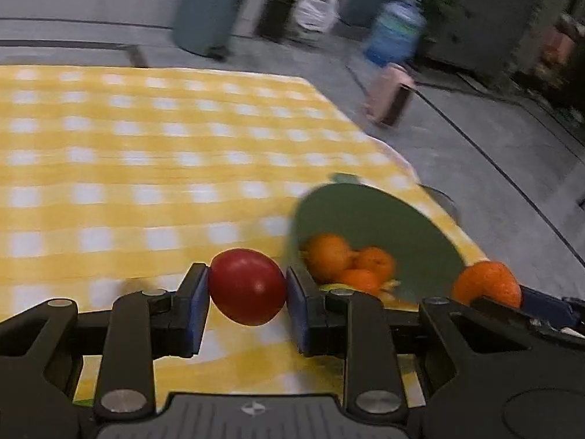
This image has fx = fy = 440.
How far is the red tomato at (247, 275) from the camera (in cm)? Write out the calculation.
True size: about 2.6 cm
Opposite edges: (247, 248), (247, 325)
Apparent size = 325 - 248 = 77 px
Depth = focal length * true size / apparent size = 440 * 2.6 / 77 = 14.9 cm
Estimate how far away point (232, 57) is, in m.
1.843
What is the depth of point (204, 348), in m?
0.316
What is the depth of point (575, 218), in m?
1.967
